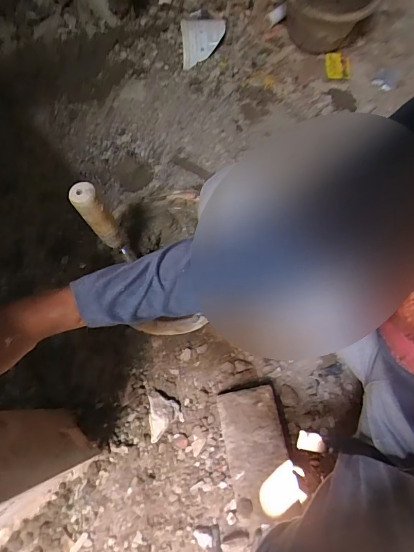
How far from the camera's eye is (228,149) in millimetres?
906

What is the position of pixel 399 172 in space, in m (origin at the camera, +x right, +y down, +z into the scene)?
(0.188, -0.101, 0.367)

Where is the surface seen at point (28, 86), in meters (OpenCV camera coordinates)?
(-0.466, -0.492, 0.978)

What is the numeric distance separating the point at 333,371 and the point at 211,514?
0.34m

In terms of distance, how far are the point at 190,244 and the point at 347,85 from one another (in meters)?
0.86

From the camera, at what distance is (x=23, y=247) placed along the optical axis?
31.81 inches

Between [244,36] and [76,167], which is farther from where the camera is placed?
[244,36]

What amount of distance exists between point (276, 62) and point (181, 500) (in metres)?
1.08

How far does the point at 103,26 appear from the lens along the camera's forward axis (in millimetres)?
1027

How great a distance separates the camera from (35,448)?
456 millimetres

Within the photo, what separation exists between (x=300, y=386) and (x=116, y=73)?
913 mm

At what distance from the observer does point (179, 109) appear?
0.97m

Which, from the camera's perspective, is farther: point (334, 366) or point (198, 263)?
point (334, 366)

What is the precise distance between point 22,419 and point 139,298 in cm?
26.7

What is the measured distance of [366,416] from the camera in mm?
523

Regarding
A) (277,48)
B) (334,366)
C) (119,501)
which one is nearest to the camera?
(119,501)

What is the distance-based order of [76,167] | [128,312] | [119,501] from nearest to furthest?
1. [128,312]
2. [119,501]
3. [76,167]

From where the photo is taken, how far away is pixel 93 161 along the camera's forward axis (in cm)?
88.7

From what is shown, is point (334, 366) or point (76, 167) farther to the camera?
point (76, 167)

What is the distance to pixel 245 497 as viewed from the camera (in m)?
0.61

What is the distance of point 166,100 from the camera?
0.98m

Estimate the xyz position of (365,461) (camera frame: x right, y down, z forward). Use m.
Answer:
(0.185, 0.217, 0.438)

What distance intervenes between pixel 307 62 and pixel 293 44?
7.5 cm
